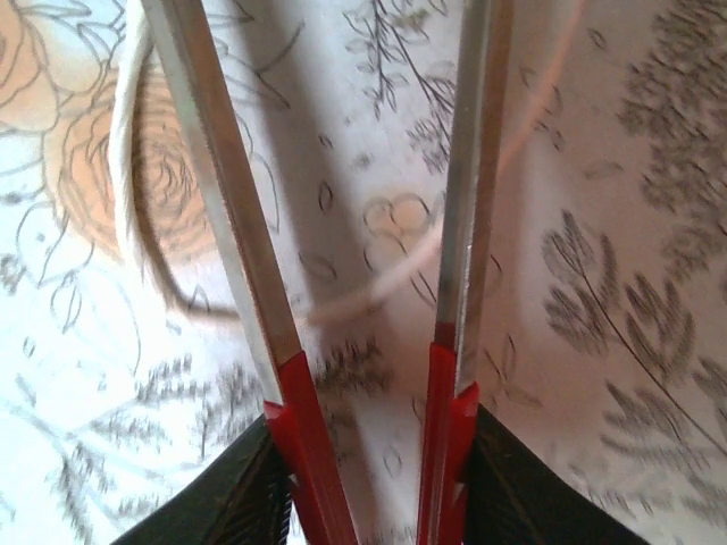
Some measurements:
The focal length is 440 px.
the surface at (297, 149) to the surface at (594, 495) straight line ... 107 millimetres
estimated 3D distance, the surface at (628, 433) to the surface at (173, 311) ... 108 millimetres
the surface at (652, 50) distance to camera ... 86 millimetres
